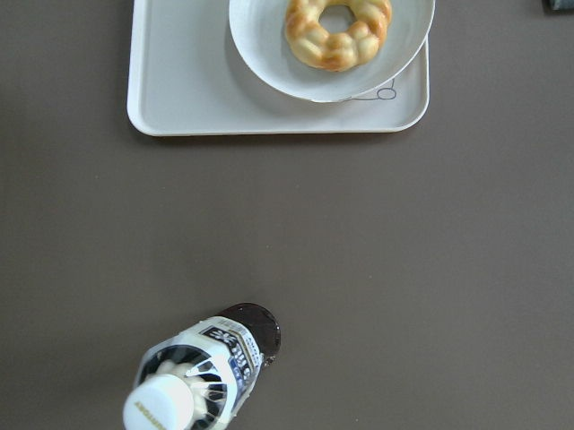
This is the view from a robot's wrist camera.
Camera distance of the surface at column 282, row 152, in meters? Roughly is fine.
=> approximately 0.41 meters
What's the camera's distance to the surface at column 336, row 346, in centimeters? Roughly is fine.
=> approximately 38 centimeters
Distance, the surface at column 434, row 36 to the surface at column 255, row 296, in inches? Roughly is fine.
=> approximately 12 inches
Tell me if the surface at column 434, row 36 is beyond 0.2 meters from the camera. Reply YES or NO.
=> YES
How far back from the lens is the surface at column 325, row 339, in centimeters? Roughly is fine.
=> approximately 39 centimeters
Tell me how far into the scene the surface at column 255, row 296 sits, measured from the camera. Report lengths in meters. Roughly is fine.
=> approximately 0.40 meters
